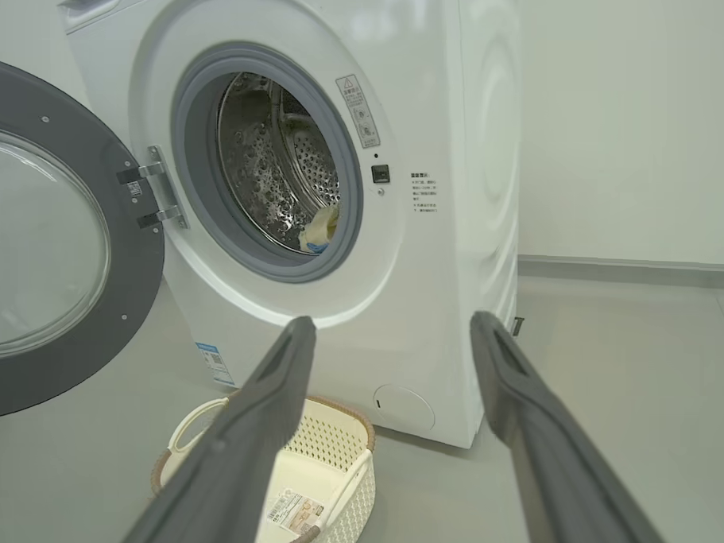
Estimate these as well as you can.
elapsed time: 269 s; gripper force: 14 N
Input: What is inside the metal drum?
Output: A piece of cloth
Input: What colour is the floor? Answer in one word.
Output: Grey
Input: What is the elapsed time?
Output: The elapsed time is 269 s.
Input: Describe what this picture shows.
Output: A gripper's two grey fingers reach toward a white front-loading machine with its round door open, with a basket on the floor nearby.
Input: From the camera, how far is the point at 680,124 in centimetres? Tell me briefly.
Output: That's 79.8 centimeters.
